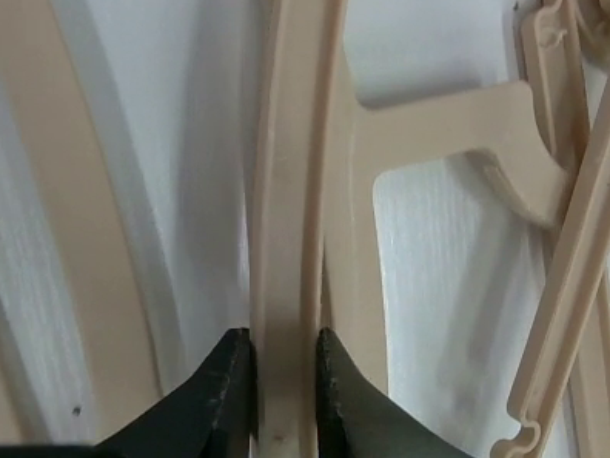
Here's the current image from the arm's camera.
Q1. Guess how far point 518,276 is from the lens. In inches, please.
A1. It's roughly 7.5 in from the lens.

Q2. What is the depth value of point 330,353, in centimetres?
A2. Looks like 12.2 cm.

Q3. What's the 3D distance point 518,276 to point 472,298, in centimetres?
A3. It comes to 1.7 cm.

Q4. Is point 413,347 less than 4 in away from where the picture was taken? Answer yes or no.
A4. no

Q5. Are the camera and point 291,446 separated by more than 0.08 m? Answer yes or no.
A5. yes

